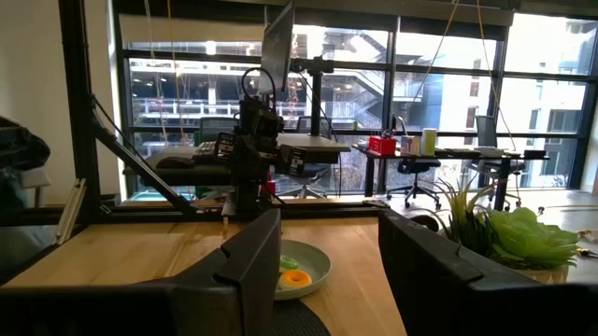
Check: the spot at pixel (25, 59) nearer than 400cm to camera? yes
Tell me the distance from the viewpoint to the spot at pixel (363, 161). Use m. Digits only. 3.23
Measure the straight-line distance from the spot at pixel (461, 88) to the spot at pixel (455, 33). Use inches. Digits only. 24
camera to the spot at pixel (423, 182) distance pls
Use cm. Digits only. 339
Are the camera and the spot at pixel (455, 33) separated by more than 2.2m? yes
